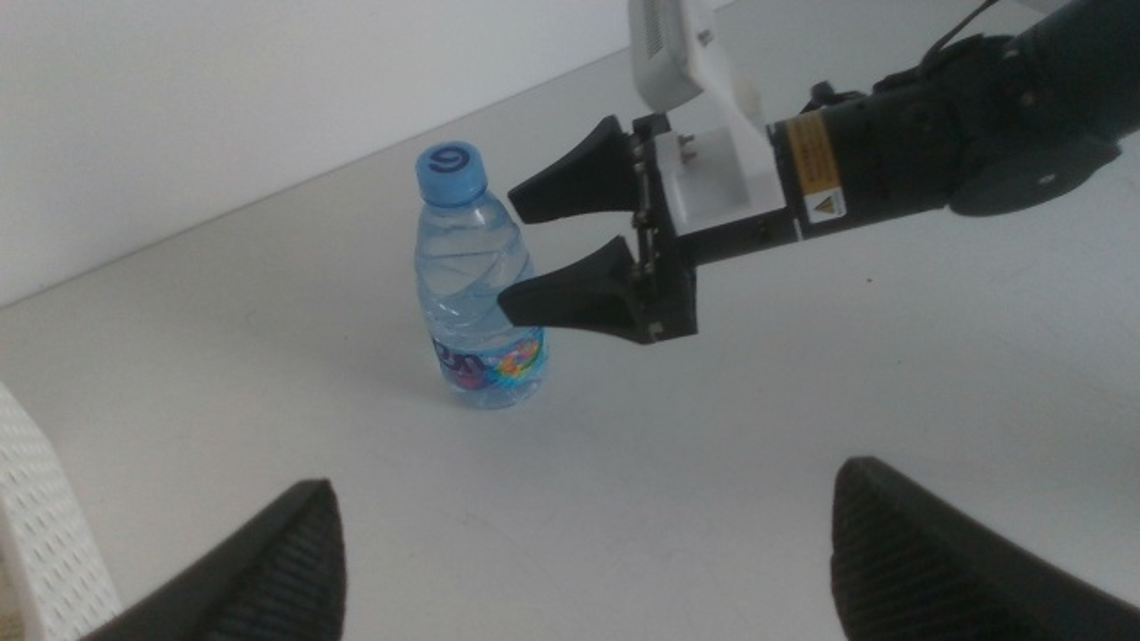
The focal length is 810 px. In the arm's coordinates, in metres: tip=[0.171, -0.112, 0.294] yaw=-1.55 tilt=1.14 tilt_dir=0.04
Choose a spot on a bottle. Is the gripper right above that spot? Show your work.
Bottle: at (476, 283)
Where the gripper would land: below the image
Gap right in the image ≈ -0.059 m
Gap up in the image ≈ 0.245 m
Image right, in the arm's axes = (cos(yaw), sin(yaw)) = (cos(-1.55), sin(-1.55)) = (0.021, -1.000)
Image up, in the arm's axes = (-sin(yaw), cos(yaw)) = (1.000, 0.021)
Move = gap right × image right + gap up × image up = -0.059 × (0.021, -1.000) + 0.245 × (1.000, 0.021) = (0.244, 0.064) m
Goal = tip + move = (0.171, -0.112) + (0.244, 0.064) = (0.415, -0.048) m
Distance to move = √(0.244² + 0.064²) = 0.252 m
Lined up (within 0.02 m)? 0.252 ≥ 0.02, so no
